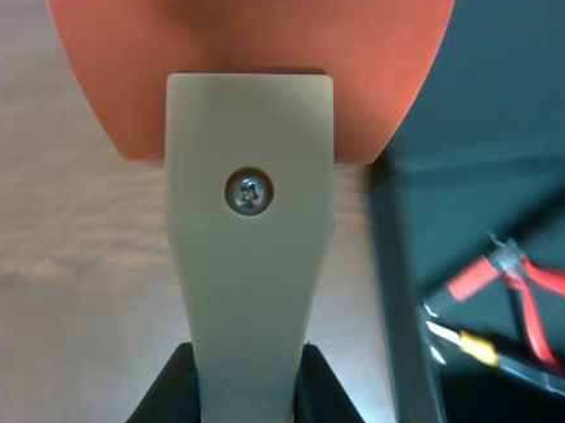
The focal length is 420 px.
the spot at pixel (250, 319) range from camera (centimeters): 7.4
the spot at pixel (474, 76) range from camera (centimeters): 34.1
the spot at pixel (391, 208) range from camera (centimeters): 25.1
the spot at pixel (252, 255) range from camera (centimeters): 7.1
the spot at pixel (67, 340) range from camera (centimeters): 30.1
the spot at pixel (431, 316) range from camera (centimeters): 31.8
